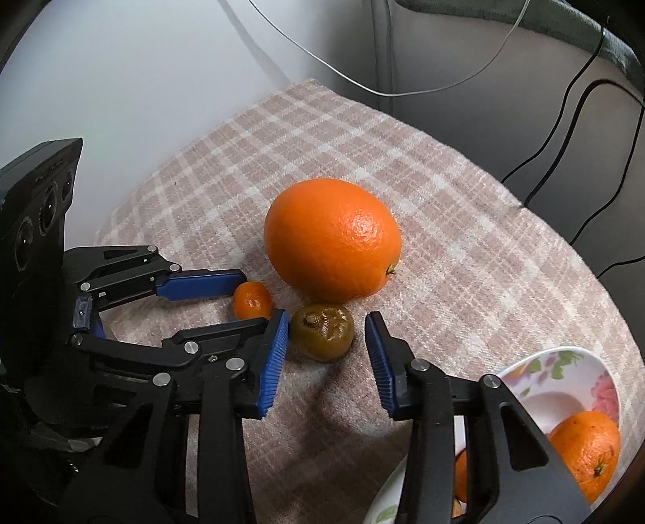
> How far do you reckon point (190,245) is from point (162,83)?
[a] 10 centimeters
[b] 20 centimeters
b
> Out of point (360,61) and point (190,245), which is closer in?
[a] point (360,61)
[b] point (190,245)
b
> Pick the farther one: point (292,404) or point (386,380).
[a] point (292,404)
[b] point (386,380)
a
> Estimate how far from the lens point (162,83) is.
[a] 18 centimeters
[b] 12 centimeters
a
> How do point (196,213) and point (265,278) compare, which is closer to the camera?
[a] point (196,213)
[b] point (265,278)
b
> Estimate how far point (292,404) lies from point (386,380) in the physical scene.
[a] 7 centimeters
[b] 10 centimeters
[c] 15 centimeters
a
> In three-dimensional space, how far apart are point (360,61) and point (265,278)?
[a] 19 centimeters
[b] 75 centimeters
[c] 9 centimeters
[d] 37 centimeters
d
